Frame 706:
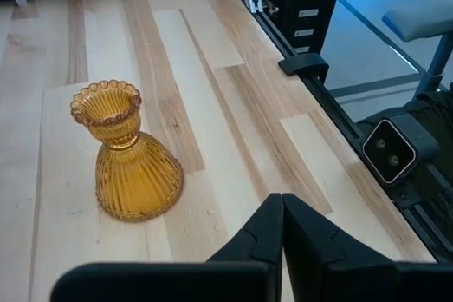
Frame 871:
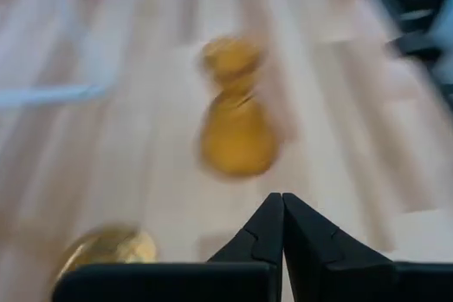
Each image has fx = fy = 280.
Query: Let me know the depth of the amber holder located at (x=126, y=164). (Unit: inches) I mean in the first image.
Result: 8.0
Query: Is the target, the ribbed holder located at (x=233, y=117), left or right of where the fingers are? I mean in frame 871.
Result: left
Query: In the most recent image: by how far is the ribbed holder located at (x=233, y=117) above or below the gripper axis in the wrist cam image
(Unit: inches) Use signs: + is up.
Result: +0.5
